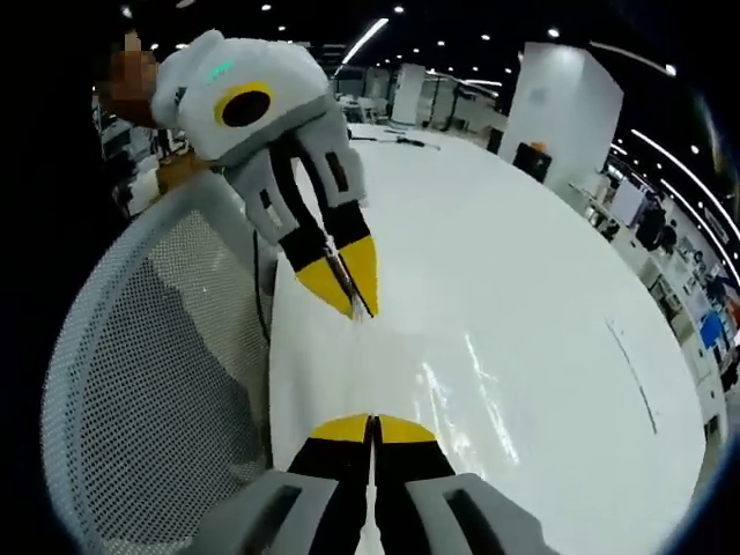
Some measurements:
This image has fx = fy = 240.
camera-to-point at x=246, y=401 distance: 19.9 cm
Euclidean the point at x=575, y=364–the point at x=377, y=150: 86.0 cm
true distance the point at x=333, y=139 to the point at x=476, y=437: 26.5 cm
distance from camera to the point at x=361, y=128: 112.0 cm
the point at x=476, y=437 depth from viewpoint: 18.7 cm
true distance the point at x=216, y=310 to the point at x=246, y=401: 9.6 cm
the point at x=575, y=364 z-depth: 24.7 cm
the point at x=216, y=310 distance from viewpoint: 21.3 cm
